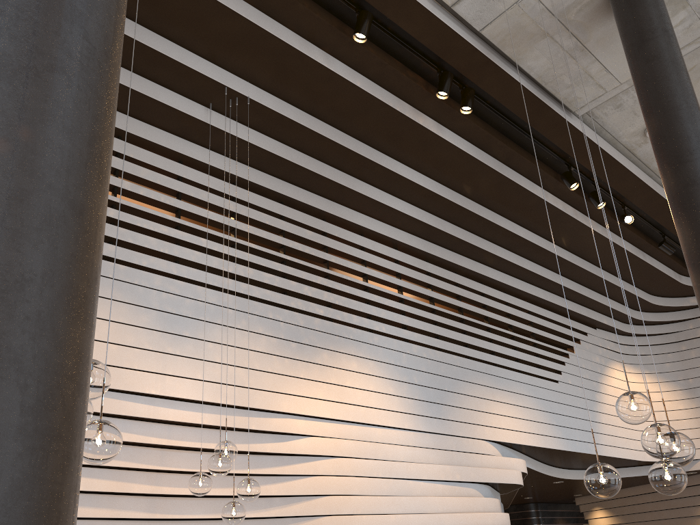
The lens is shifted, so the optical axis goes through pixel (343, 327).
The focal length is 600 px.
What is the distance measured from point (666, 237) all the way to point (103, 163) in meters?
10.3

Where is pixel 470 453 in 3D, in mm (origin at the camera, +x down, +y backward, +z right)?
(1510, -7230, 1531)

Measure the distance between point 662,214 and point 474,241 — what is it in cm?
295

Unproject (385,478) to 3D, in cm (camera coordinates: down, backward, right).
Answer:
(155, -622, 44)

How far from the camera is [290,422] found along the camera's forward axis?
5.58 metres

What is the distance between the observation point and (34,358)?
31.0 inches

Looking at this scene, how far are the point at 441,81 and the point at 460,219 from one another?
223cm

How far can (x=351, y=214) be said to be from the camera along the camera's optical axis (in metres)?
7.01

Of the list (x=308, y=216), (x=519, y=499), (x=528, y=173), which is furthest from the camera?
(x=519, y=499)

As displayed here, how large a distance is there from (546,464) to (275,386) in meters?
6.38

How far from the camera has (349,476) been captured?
5897mm

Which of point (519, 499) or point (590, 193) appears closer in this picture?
point (590, 193)

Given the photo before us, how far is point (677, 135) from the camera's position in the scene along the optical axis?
4436 millimetres

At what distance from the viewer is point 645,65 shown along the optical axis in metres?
4.73

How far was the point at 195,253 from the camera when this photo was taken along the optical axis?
5414 mm

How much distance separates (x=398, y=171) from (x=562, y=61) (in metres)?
1.95

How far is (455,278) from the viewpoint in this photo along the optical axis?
326 inches

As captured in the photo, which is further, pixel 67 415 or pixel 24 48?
pixel 24 48

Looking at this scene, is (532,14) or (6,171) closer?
(6,171)

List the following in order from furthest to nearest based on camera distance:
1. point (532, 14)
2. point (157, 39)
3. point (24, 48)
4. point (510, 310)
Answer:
point (510, 310) → point (532, 14) → point (157, 39) → point (24, 48)

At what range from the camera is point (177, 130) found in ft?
18.5

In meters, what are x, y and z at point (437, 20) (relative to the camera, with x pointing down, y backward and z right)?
(-2.69, -5.29, 0.83)

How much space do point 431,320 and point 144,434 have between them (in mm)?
4030
